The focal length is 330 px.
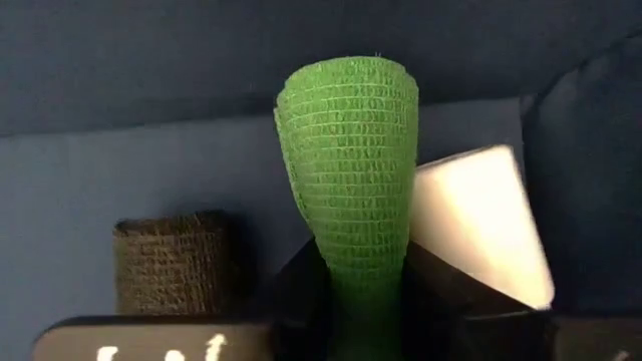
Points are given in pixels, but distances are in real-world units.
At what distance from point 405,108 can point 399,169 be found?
0.050ft

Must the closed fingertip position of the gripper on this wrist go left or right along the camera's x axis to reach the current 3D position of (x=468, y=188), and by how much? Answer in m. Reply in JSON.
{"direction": "right", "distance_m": 0.035}

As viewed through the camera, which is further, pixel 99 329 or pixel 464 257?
pixel 464 257

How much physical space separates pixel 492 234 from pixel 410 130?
47 millimetres

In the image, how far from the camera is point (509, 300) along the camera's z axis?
61mm

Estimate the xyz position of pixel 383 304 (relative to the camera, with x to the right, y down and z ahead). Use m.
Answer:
(0.015, 0.030, 0.080)

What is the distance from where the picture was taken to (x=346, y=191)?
7.6 centimetres

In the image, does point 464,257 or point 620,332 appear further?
point 464,257

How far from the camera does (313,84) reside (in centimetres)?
7.7

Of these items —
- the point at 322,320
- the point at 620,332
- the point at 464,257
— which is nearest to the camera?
the point at 620,332

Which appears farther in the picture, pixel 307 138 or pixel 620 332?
pixel 307 138

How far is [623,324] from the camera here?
0.035m

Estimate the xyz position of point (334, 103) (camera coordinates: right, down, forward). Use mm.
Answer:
(3, -18, 75)

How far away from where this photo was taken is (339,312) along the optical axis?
0.263 ft

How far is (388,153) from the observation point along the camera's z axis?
3.01 inches

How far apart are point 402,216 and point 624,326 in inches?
1.90

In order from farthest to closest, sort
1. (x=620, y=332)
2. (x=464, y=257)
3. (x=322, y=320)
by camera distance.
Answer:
(x=464, y=257), (x=322, y=320), (x=620, y=332)

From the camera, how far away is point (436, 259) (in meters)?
0.081

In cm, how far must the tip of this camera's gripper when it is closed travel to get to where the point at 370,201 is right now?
3.7

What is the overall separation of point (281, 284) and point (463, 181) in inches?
2.58

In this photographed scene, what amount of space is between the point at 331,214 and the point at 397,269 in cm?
2.2

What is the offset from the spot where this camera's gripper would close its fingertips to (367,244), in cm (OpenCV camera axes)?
(0.0, -0.5, -3.3)

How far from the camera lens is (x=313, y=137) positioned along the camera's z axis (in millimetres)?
78

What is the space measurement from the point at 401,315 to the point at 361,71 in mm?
61

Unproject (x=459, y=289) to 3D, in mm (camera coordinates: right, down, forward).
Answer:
(27, 21, 65)

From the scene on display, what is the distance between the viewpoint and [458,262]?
101mm
